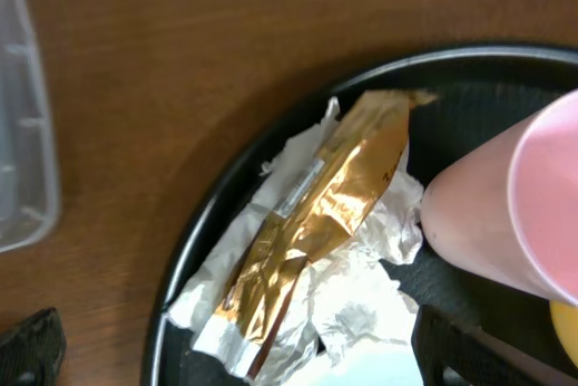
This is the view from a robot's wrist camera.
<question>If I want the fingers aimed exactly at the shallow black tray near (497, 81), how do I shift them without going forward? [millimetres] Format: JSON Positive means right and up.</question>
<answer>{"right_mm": 148, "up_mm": 42}</answer>
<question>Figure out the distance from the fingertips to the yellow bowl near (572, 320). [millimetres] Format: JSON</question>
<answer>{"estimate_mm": 179}</answer>
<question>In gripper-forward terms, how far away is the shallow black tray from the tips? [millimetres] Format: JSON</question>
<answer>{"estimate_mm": 145}</answer>
